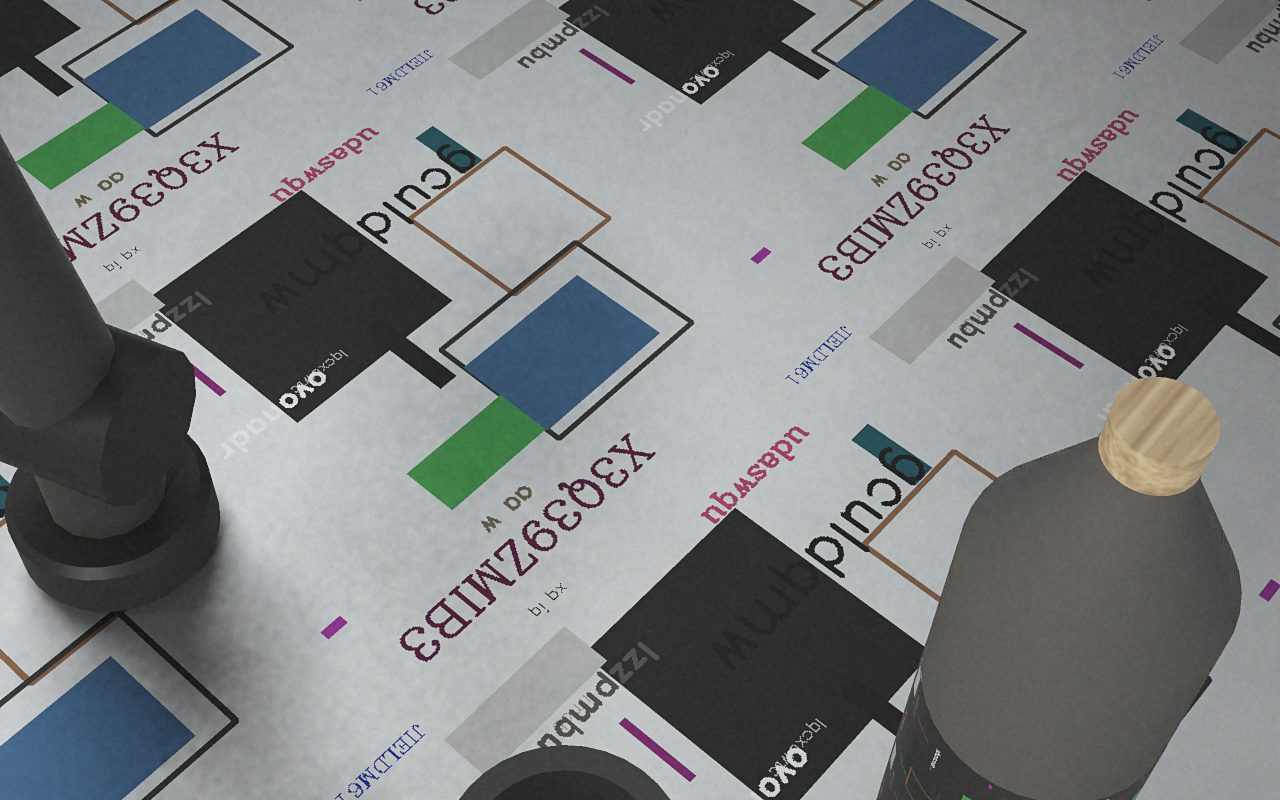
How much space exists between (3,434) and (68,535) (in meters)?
0.078

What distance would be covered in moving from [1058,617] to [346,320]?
1.582ft

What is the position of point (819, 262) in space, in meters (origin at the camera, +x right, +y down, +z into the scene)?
(0.095, -0.073, 0.941)

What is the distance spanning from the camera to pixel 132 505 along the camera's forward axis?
77.7 cm

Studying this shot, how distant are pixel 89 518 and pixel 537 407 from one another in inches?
8.73

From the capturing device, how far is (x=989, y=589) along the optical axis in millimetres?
541

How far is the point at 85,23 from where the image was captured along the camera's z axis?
103.7 cm

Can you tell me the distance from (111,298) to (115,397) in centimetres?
22.1

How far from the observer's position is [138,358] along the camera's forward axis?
72.0 centimetres

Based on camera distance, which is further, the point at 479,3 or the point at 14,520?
the point at 479,3

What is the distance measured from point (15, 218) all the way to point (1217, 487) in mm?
563

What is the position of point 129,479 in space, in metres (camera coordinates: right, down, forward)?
(-0.212, 0.033, 0.736)

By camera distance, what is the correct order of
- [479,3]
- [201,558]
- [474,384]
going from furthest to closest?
[479,3] > [474,384] > [201,558]

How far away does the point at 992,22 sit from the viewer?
1060 millimetres

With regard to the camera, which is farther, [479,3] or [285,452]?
[479,3]

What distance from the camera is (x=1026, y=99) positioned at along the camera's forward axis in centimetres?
102.1

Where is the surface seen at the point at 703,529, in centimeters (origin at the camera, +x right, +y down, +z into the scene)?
(3.0, 6.1, 83.7)

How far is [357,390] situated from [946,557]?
0.980 feet

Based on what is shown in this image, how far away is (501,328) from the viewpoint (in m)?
0.908

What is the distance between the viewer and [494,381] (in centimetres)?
88.7

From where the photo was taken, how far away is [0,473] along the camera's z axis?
2.774ft

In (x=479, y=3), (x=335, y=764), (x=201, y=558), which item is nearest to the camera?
(x=335, y=764)
